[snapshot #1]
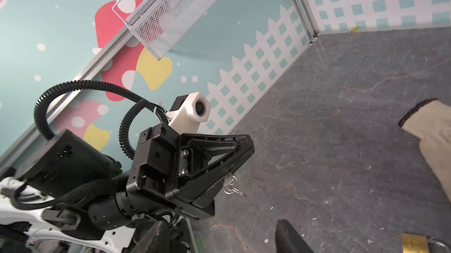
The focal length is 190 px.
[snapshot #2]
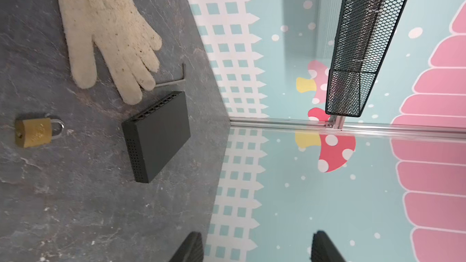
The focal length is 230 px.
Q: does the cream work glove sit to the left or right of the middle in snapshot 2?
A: left
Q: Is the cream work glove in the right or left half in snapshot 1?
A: right
